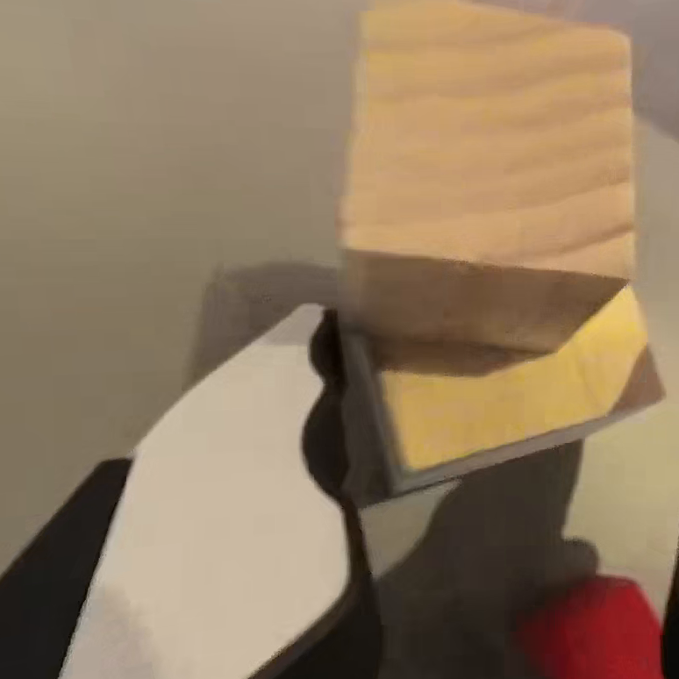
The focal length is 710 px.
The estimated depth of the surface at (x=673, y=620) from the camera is 7cm.
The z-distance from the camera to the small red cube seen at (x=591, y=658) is 13cm.
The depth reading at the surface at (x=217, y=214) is 19cm.
